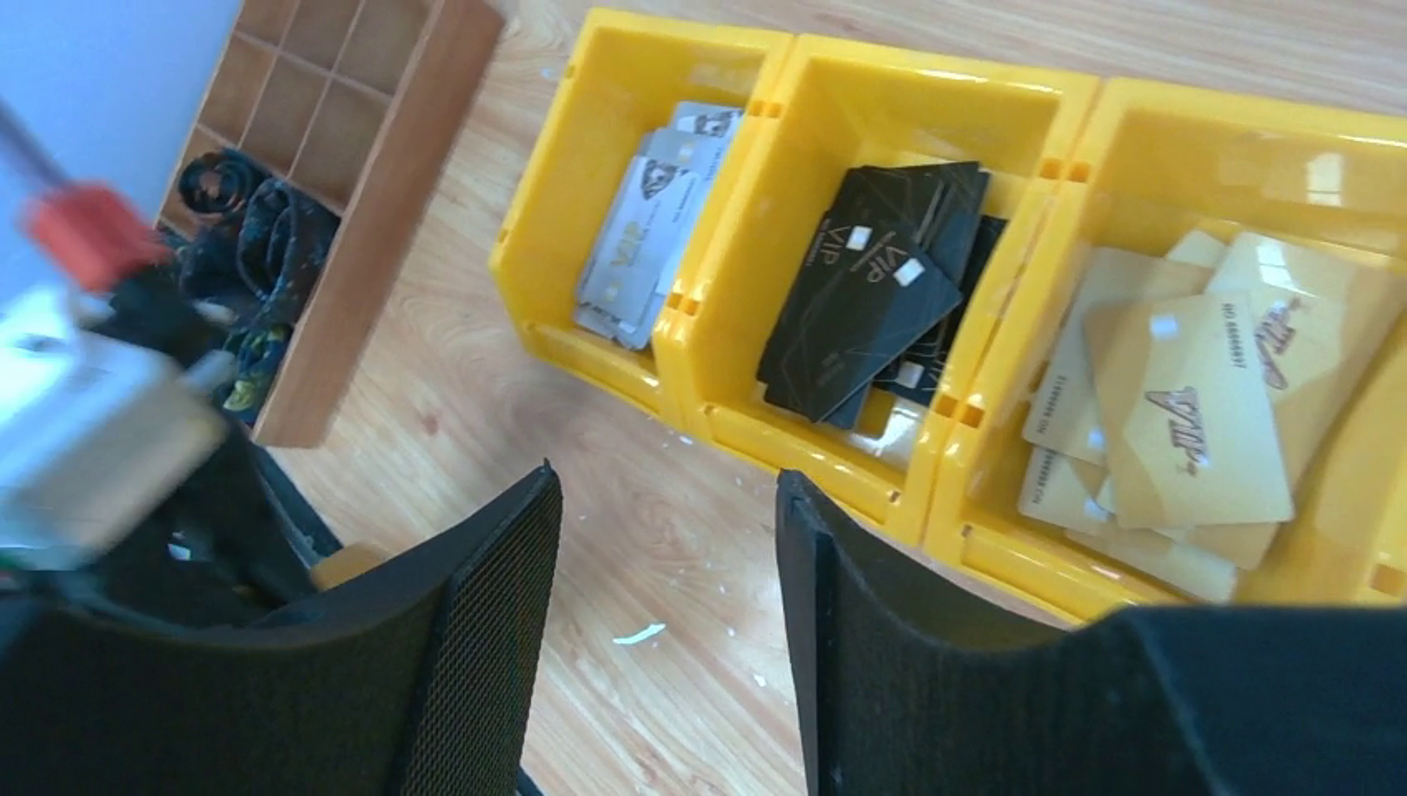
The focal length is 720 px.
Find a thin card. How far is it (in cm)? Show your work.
Pixel: (1185, 405)
Opposite edges: (1167, 300), (1207, 522)
Span in pixels = sqrt((1207 - 1167)^2 + (522 - 300)^2) = 226 px
Actual span: about 8.4 cm
Depth = focal length * actual span / span in pixels = 720 * 8.4 / 226 = 26.8 cm
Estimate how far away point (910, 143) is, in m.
0.332
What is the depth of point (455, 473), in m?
0.461
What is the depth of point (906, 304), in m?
0.307
